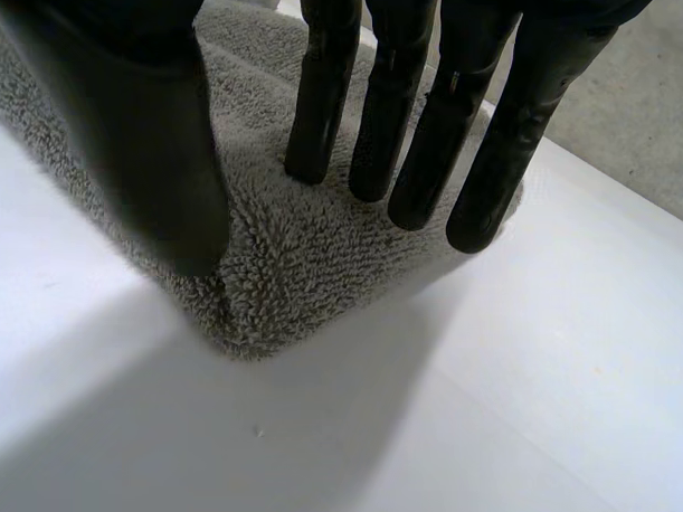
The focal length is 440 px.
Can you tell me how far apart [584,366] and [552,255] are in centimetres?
9.7

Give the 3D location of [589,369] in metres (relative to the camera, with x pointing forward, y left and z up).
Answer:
(0.201, -0.113, -0.052)

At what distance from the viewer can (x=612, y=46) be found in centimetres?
53.8

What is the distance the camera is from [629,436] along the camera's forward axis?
179 millimetres

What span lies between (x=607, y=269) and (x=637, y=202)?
0.299 metres

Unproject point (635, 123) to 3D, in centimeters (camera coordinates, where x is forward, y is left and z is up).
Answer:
(55.5, -36.9, 16.7)

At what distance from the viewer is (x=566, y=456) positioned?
0.515 feet

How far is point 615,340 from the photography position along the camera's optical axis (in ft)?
0.761

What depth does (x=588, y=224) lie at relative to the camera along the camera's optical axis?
1.225ft

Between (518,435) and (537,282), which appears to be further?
(537,282)

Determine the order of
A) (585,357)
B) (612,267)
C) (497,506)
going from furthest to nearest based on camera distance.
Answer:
1. (612,267)
2. (585,357)
3. (497,506)

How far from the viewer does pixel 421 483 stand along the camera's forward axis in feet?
0.426

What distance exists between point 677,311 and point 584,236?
79 mm

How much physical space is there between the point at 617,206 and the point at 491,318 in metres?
0.378

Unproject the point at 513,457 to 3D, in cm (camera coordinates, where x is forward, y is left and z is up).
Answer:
(14.8, -5.8, -6.8)

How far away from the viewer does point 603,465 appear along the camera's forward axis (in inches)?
6.34

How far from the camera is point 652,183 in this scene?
1.871 ft

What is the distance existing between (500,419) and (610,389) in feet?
0.251

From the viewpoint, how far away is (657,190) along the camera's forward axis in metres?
0.570

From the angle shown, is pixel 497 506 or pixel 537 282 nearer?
pixel 497 506

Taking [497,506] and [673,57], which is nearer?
[497,506]

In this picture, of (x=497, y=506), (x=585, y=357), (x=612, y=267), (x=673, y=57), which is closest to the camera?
(x=497, y=506)

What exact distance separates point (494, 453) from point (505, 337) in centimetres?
5.5
